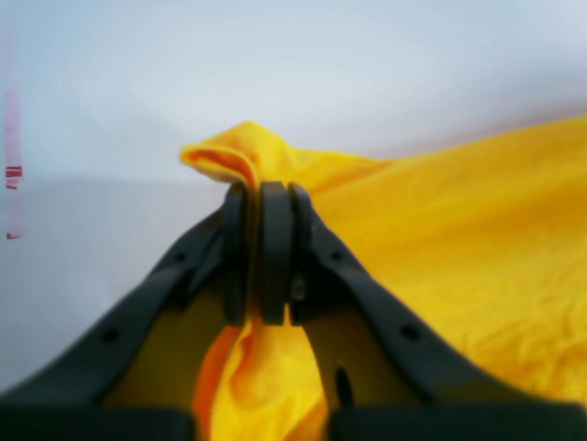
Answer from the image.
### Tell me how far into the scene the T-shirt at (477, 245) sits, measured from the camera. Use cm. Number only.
16.8

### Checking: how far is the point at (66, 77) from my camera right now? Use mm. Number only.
203

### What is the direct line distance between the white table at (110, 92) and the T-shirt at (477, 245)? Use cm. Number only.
22.8

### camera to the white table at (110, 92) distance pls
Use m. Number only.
0.203

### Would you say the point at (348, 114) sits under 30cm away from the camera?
Yes.

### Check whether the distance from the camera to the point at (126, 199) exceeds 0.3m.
No.

